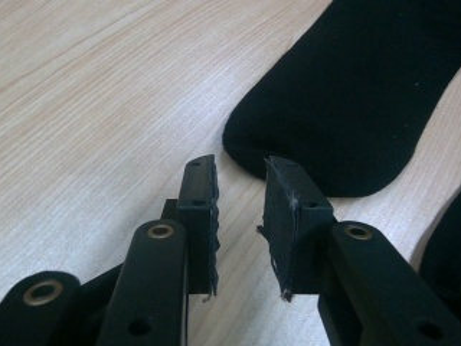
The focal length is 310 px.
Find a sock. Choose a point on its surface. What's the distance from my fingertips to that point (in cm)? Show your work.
Where the fingertips would meet: at (240, 191), depth ≈ 11.2 cm
Sock: at (333, 113), depth ≈ 15.5 cm
Ahead = object depth - fingertip depth = 15.5 - 11.2 = 4.3 cm
Right of the fingertips ≈ 5.1 cm
Down from the fingertips ≈ -3.6 cm
Straight-line distance = sqrt(ahead^2 + right^2 + down^2) = sqrt(4.3^2 + 5.1^2 + (-3.6)^2) = 7.6 cm
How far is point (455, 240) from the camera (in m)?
0.134
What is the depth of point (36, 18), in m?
0.177
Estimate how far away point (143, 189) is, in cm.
13.9
